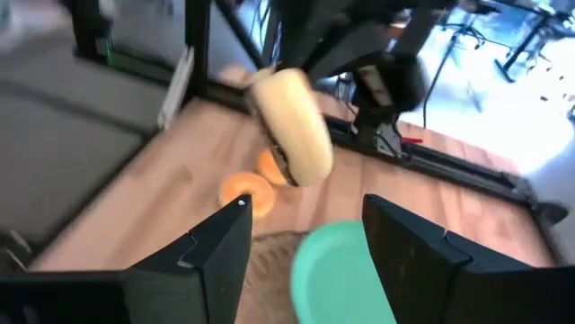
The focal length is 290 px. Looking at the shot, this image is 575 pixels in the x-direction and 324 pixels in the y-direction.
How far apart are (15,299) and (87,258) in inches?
15.88

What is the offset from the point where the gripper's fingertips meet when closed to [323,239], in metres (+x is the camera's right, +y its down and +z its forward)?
(0.045, 0.097, 0.314)

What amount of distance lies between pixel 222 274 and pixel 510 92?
12.507 feet

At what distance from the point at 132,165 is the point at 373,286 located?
41.5 centimetres

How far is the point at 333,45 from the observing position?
0.625 feet

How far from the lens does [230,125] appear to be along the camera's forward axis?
1.970ft

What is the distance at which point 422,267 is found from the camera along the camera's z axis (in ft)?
0.236

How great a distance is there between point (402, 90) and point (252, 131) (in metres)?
0.395

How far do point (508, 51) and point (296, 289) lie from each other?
436.6 centimetres

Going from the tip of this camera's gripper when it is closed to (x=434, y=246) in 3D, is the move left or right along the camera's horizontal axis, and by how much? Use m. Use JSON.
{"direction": "right", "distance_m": 0.024}

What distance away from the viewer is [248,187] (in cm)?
46.9

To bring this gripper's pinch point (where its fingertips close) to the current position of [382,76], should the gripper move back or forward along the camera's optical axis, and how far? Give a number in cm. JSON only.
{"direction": "forward", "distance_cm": 13.1}

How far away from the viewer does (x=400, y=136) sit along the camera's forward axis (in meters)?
0.639

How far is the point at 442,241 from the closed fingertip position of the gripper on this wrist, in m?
0.048

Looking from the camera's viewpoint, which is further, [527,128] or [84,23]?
[527,128]

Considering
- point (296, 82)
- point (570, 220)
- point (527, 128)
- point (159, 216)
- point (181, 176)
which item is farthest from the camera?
point (527, 128)

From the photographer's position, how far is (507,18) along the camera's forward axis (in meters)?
3.329

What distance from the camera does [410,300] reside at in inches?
3.07

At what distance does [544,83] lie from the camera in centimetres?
326.3

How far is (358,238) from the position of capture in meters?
0.434

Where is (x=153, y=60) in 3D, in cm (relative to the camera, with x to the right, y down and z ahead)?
(-30.1, -22.4, 66.2)

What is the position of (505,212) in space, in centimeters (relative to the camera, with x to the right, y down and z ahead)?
(43.8, 10.6, 57.7)

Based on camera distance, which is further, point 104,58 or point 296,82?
point 104,58

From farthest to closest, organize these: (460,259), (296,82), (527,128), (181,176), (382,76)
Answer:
(527,128), (181,176), (382,76), (296,82), (460,259)

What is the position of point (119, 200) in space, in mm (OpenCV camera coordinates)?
(-245, 60, 427)

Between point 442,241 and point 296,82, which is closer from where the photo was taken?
point 442,241

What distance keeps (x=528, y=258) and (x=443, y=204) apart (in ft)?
0.519
